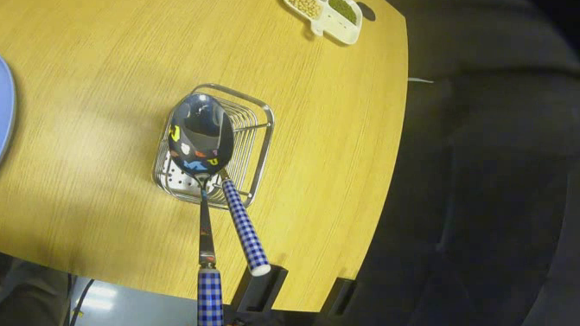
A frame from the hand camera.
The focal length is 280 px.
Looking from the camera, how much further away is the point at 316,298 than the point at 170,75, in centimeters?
11.9 centimeters.

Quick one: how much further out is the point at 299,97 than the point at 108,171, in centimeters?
13.1 centimeters.

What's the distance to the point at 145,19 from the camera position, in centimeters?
27.2 centimeters.

